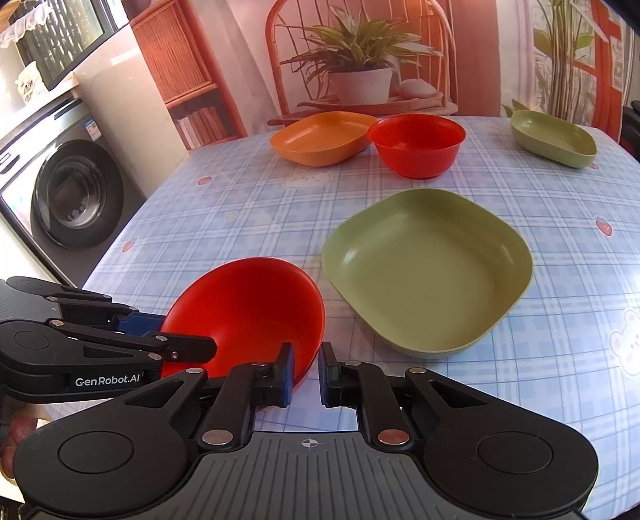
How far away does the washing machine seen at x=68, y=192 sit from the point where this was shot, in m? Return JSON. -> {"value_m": 0.998}
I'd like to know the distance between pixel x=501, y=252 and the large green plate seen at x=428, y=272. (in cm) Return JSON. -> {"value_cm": 6.5}
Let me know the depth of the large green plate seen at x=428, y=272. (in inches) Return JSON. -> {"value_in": 8.9}
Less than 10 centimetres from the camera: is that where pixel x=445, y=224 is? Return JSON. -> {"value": false}
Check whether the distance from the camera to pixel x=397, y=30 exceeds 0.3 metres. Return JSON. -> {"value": true}
